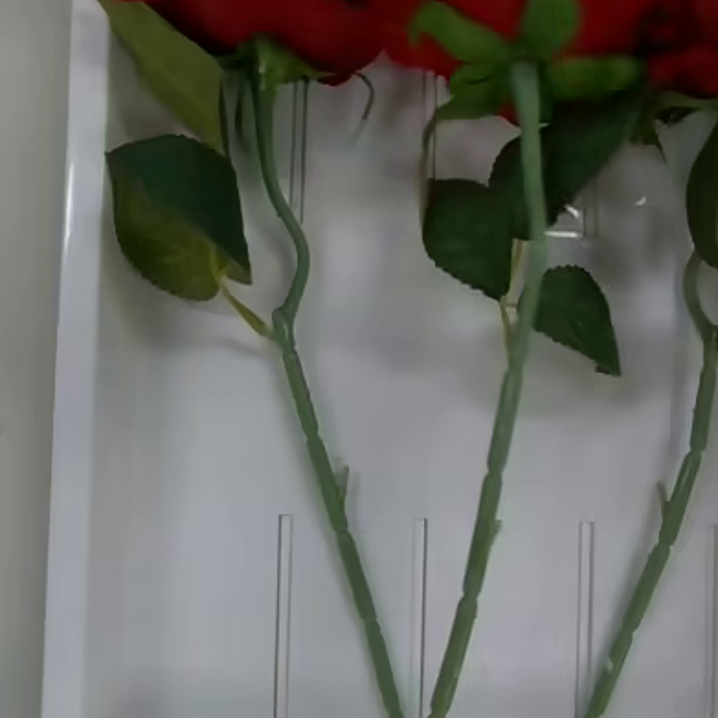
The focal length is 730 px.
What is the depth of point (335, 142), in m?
0.258
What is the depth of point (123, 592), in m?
0.244
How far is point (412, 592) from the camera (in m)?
0.253
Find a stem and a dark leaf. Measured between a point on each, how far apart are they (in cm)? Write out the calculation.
Stem: pixel (526, 94), depth ≈ 20.6 cm
Dark leaf: pixel (575, 309), depth ≈ 23.7 cm
Gap across the image ≈ 6.0 cm
Depth gap = 23.7 - 20.6 = 3.1 cm
Straight-line distance = √(gap across the image² + depth gap²) = √(6.0² + 3.1²) = 6.8 cm
